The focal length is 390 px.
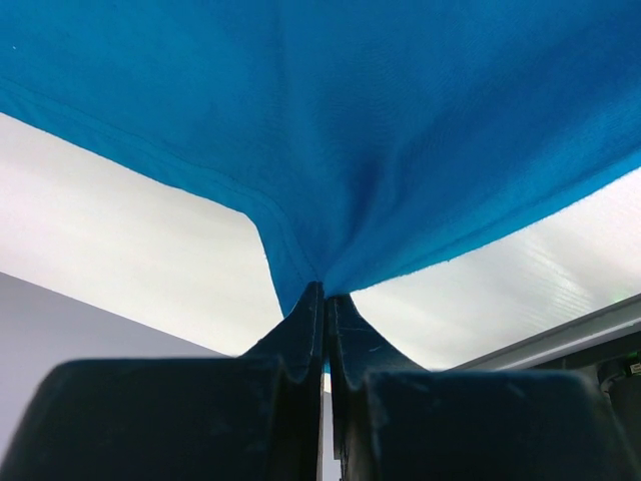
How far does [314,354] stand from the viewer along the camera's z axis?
0.263ft

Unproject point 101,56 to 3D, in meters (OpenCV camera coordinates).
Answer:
(-0.086, -0.070, 0.148)

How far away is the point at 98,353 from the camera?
1.247ft

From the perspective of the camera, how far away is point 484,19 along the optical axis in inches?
4.24

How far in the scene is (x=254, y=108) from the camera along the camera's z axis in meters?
0.15

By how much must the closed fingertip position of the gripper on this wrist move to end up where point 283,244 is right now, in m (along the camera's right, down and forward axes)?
(-0.021, -0.018, 0.037)

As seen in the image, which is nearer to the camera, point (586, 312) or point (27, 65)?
point (27, 65)

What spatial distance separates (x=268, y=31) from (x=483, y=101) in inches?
2.87

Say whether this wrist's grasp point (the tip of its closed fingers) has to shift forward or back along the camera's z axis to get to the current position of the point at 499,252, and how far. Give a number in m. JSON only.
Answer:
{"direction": "forward", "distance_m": 0.033}

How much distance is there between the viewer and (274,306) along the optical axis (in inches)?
10.74

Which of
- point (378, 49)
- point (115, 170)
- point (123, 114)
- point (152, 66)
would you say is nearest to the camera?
point (378, 49)

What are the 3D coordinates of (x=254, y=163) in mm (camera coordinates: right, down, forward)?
(-31, -34, 173)

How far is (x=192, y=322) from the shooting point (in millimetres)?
327

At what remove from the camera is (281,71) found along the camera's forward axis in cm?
13.6

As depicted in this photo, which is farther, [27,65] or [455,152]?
[27,65]

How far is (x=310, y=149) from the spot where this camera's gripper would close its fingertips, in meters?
0.06

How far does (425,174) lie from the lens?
144 mm

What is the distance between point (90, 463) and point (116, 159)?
0.19m

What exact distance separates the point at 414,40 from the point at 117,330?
384 mm

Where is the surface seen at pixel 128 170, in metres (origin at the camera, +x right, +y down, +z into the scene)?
(-0.097, -0.035, 0.192)

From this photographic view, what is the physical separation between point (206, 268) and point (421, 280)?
0.438ft

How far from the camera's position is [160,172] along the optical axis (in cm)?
18.8

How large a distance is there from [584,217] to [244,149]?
143mm

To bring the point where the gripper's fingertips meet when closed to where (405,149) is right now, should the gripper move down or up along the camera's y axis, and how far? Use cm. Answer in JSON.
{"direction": "up", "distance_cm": 5.3}

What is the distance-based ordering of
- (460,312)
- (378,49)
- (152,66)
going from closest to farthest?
1. (378,49)
2. (152,66)
3. (460,312)

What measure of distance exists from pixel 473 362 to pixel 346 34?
0.778ft

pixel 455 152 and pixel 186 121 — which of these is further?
pixel 186 121
